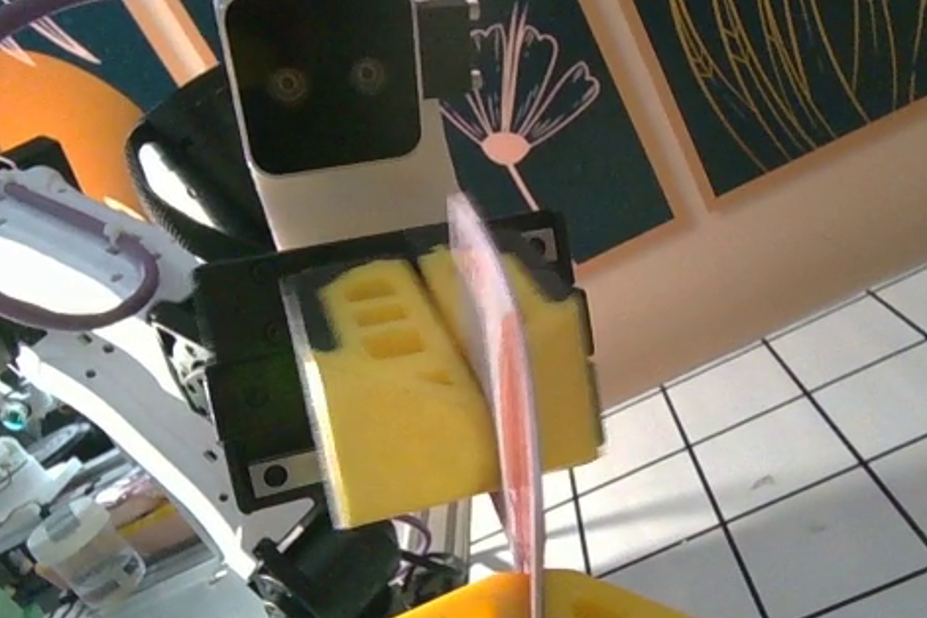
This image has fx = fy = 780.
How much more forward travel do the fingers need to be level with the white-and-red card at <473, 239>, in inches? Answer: 1.7
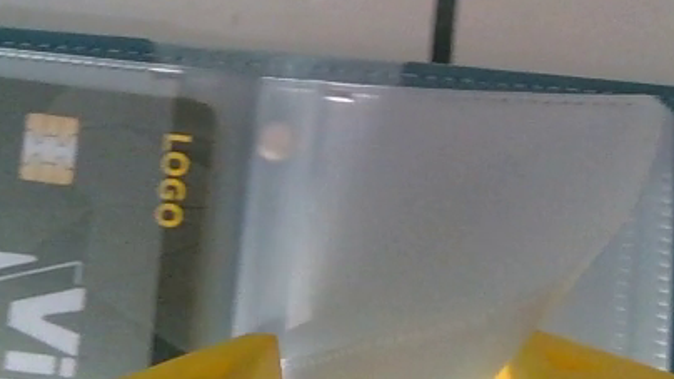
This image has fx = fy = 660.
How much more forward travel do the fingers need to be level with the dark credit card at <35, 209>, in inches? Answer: 0.9
